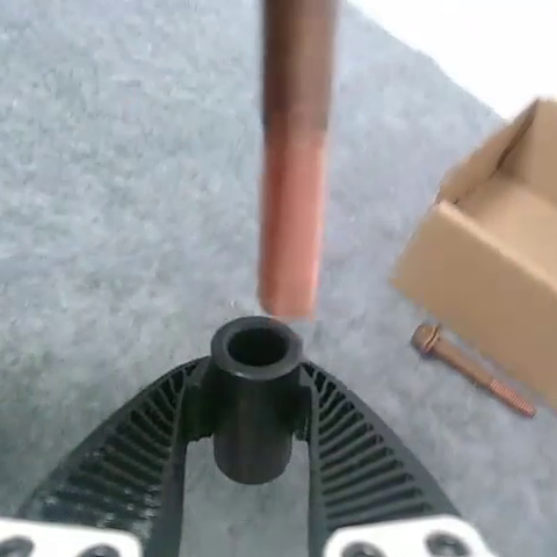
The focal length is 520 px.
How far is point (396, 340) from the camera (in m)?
0.30
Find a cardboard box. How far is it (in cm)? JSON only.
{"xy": [529, 240], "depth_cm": 38.2}
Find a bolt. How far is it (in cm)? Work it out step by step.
Location: (428, 342)
Endpoints: (417, 329), (514, 410)
Apparent size = √((514 - 417)² + (410 - 329)²) = 126 px
Actual size ≈ 6.9 cm
Depth = focal length × actual size / apparent size = 520 × 6.9 / 126 = 28.5 cm
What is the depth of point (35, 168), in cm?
31.6
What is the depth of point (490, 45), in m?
0.48
